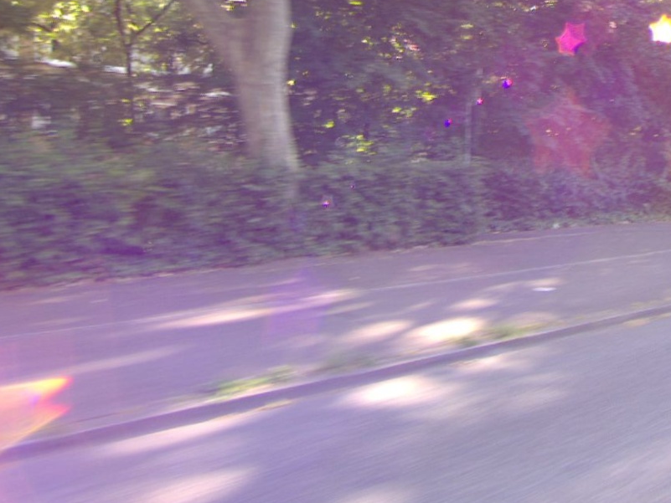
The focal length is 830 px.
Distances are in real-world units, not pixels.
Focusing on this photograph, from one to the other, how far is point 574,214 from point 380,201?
6889 mm

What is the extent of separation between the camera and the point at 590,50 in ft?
57.4

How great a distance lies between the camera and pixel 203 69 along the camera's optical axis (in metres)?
14.1

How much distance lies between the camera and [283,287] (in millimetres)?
8804

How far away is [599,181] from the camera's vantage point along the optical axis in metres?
17.9

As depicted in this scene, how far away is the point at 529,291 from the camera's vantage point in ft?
28.8

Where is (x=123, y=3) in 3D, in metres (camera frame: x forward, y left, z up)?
(27.64, 7.12, 8.01)

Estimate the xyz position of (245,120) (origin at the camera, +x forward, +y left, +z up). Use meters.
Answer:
(10.63, 1.15, 1.62)

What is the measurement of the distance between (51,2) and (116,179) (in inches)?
906

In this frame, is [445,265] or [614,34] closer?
[445,265]

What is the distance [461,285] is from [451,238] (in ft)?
12.1

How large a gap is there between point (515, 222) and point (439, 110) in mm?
2698

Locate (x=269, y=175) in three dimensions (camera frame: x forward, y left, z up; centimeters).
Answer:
(1082, 86, 96)

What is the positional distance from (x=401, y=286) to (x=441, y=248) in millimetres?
3155

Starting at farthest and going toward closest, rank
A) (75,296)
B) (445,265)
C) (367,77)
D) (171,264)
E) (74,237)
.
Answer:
(367,77) > (445,265) > (171,264) > (74,237) > (75,296)

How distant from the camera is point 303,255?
35.3 ft

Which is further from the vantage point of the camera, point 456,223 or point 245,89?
point 456,223

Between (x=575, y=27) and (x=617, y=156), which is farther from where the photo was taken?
(x=617, y=156)

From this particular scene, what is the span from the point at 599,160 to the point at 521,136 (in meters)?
2.06

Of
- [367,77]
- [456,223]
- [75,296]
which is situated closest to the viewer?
[75,296]

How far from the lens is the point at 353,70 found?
43.3ft

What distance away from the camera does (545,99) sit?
56.0 feet

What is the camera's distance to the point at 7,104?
11.9 m
